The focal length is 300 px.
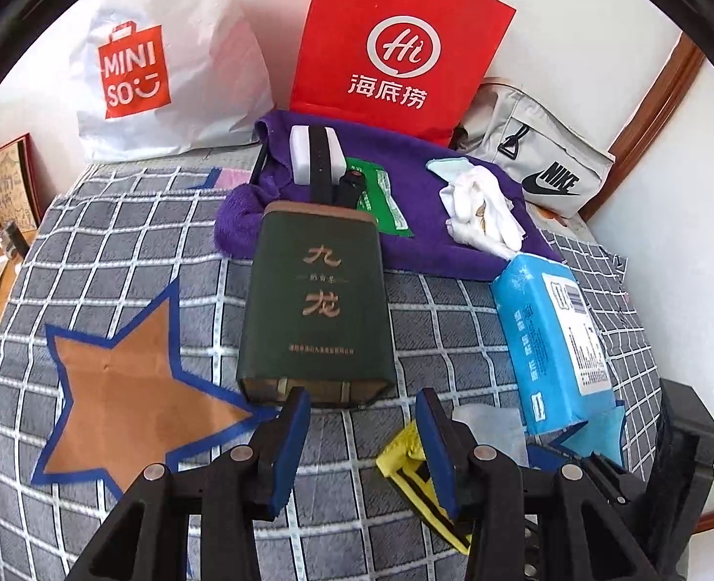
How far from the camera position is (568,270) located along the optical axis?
0.259 m

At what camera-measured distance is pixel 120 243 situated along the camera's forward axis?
20.7 centimetres

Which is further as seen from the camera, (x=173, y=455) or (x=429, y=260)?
(x=429, y=260)

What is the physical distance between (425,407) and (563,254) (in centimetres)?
43.7

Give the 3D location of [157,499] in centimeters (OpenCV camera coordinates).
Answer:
(-5.0, 5.0, 4.9)

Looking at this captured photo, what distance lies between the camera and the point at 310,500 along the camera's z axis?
14.6 centimetres

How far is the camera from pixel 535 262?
244 millimetres

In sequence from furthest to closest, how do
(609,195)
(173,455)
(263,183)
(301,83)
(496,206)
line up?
(609,195) > (301,83) > (496,206) > (263,183) > (173,455)

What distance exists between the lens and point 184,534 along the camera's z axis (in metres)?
0.051

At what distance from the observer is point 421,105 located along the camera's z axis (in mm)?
333

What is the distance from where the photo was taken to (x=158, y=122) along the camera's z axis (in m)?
0.223

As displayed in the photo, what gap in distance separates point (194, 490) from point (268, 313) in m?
0.096

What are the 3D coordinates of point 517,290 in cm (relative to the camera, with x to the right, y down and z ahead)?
(14.4, -0.3, 24.5)

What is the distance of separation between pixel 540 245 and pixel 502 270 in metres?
0.099

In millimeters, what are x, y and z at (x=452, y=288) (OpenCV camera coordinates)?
(90, -3, 276)

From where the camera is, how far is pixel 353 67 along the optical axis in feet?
0.937

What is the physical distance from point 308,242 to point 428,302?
0.125 meters

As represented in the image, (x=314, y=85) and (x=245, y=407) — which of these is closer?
(x=245, y=407)

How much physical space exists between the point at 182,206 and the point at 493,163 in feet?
1.366

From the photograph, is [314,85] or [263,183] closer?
[263,183]

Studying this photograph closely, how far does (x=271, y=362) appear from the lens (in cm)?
13.2

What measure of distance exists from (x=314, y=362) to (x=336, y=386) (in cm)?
1.7

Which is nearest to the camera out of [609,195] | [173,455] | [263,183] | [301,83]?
[173,455]
